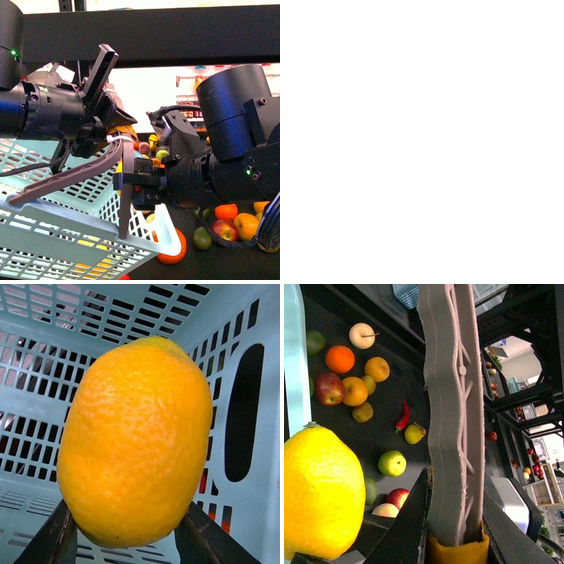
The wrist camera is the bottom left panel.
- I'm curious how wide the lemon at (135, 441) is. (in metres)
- Roughly 0.046m.
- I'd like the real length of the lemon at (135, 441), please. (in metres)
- close to 0.074m
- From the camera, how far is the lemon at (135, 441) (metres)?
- Depth: 0.071m.
